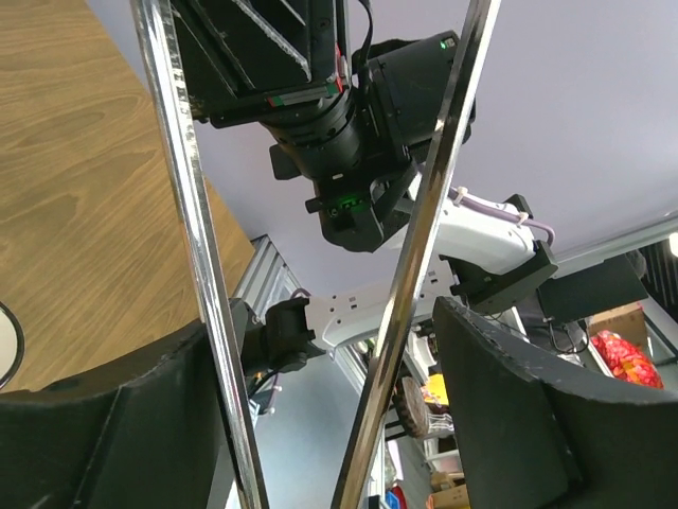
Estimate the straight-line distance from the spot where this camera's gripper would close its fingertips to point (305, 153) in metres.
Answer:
0.13

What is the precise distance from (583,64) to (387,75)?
60.9 centimetres

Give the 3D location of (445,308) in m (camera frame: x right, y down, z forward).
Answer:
(0.034, 0.016, 0.135)

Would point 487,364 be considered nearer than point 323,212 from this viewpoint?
Yes

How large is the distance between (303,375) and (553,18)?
2.422ft

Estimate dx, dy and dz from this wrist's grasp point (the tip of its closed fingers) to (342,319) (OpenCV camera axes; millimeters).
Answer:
(2, 60, 373)

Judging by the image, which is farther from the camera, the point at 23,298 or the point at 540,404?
the point at 23,298

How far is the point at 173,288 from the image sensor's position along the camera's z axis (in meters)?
0.56

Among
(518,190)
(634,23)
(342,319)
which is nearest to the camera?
(342,319)

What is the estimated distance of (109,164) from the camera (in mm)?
532

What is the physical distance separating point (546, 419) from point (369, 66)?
0.22 metres

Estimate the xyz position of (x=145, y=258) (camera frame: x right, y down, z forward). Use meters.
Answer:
(-0.254, 0.001, 0.530)

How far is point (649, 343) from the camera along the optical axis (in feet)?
9.64

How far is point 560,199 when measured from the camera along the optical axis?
0.80 m

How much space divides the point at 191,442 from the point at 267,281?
707 mm

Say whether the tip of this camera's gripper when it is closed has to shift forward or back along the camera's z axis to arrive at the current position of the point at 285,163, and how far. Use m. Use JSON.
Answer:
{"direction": "forward", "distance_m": 0.125}

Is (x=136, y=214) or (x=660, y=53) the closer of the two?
(x=136, y=214)

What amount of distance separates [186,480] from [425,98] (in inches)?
8.51

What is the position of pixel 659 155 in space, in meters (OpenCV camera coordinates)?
(0.581, -0.187, 0.750)

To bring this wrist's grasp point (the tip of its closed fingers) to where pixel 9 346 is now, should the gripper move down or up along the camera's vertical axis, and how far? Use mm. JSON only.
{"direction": "down", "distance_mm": 54}

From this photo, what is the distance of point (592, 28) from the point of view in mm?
641

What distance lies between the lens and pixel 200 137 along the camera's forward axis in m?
0.75

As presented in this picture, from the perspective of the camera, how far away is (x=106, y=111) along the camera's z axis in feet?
1.85

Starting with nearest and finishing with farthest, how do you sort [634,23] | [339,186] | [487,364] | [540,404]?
[540,404]
[487,364]
[339,186]
[634,23]

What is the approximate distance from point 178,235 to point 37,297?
9.35 inches

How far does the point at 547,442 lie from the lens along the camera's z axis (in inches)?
2.64

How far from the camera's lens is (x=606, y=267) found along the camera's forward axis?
99.9cm
